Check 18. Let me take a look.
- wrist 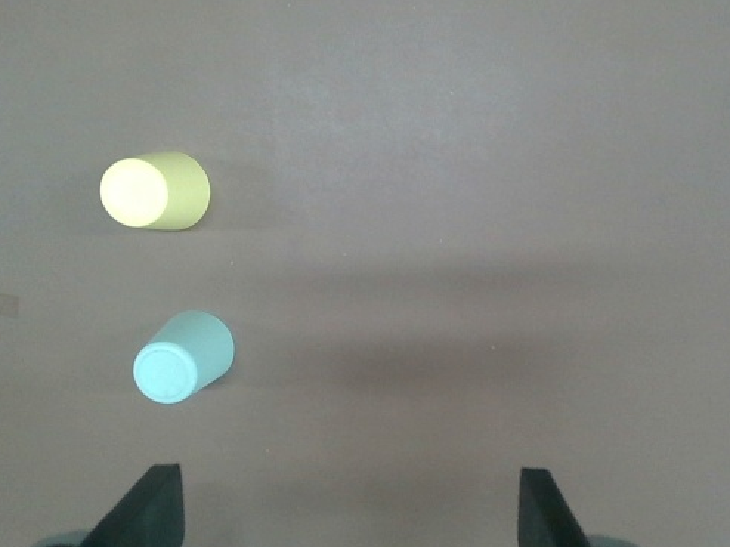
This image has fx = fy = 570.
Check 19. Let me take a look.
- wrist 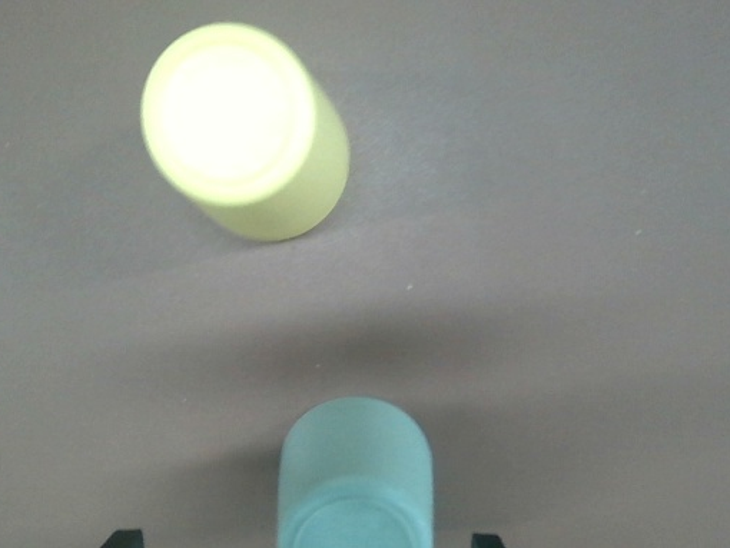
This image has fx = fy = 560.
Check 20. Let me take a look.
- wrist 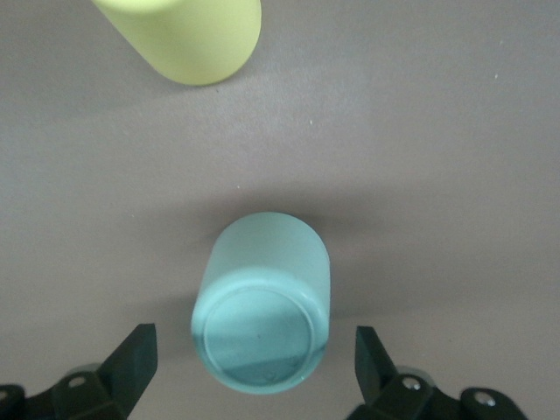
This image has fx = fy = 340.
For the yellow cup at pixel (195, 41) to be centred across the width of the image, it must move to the right.
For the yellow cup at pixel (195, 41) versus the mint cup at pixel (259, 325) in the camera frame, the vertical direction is up.
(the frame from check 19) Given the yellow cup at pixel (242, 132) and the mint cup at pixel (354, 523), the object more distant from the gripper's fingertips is the yellow cup.
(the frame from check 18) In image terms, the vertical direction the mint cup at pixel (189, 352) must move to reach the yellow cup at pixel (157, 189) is up.
